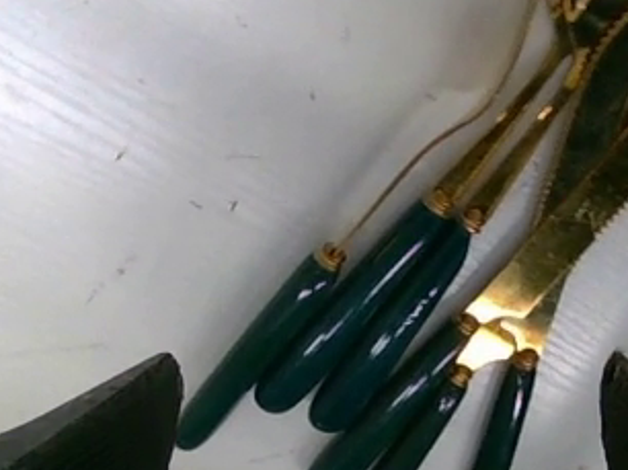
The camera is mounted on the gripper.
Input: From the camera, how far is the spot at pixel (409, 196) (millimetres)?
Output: 227 millimetres
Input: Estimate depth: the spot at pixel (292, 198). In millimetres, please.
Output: 229 millimetres
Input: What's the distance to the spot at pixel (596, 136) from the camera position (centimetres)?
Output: 21.0 centimetres
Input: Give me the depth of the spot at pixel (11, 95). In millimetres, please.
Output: 219 millimetres
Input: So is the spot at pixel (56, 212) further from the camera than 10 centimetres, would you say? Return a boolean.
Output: true
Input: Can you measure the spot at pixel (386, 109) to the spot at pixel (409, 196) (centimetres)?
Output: 2.6 centimetres
